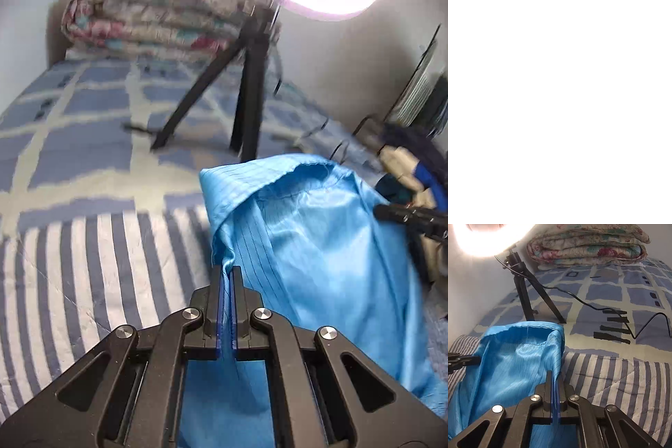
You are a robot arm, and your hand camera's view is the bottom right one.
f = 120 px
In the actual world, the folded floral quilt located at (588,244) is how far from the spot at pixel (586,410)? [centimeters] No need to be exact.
76 centimeters

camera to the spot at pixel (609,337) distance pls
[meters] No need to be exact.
0.24 meters

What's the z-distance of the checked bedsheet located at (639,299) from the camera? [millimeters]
307 millimeters

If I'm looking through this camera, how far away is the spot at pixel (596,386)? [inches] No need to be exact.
6 inches

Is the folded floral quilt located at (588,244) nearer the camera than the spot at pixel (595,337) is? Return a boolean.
False

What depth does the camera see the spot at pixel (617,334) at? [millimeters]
238 millimeters

